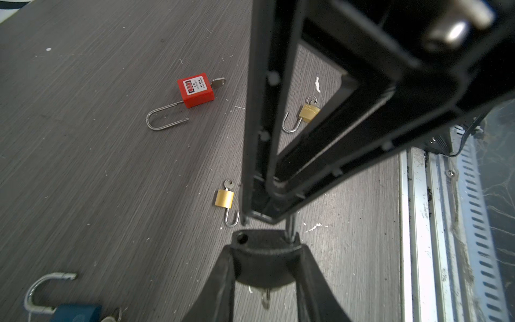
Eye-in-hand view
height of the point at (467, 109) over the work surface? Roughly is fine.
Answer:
It's 21 cm up.
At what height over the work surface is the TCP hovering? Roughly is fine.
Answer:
The drop is 14 cm.
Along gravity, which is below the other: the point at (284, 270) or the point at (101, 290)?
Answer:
It's the point at (101, 290).
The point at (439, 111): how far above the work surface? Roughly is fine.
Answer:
Its height is 21 cm.
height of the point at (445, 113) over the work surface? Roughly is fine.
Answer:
It's 21 cm up.
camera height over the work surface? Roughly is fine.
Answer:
It's 24 cm up.
